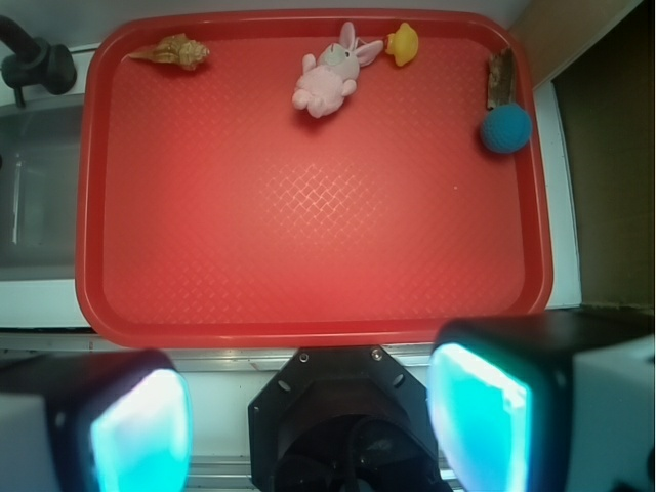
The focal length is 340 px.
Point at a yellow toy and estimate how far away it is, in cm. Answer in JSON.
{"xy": [404, 43], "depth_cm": 30.4}
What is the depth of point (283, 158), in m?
0.30
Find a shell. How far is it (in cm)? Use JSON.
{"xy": [172, 49], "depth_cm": 28.2}
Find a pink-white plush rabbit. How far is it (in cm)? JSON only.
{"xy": [328, 78], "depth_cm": 27.4}
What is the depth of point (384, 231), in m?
0.30
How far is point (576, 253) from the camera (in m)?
0.31
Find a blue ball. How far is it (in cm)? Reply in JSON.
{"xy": [506, 128], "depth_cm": 29.2}
